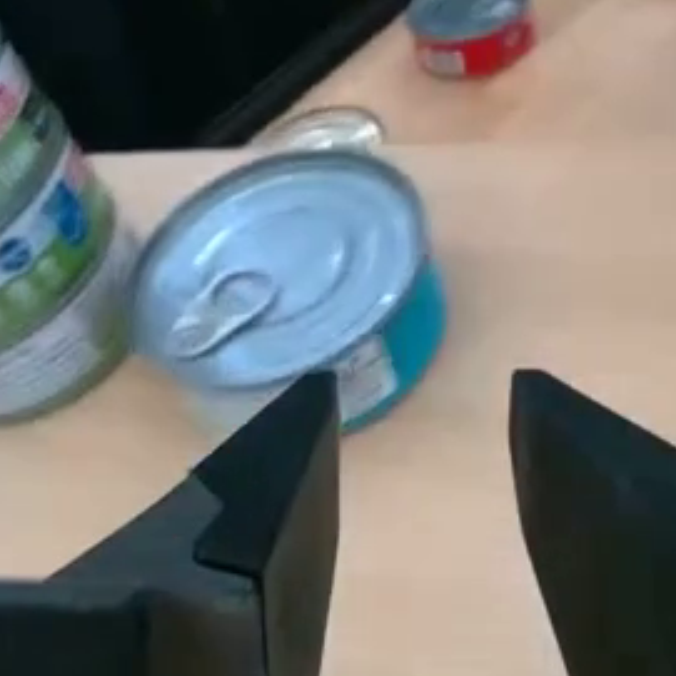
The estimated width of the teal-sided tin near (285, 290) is 8.6 centimeters.
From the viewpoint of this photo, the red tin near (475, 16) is 55.3 centimeters away.
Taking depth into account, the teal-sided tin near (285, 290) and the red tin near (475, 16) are 40.4 centimeters apart.
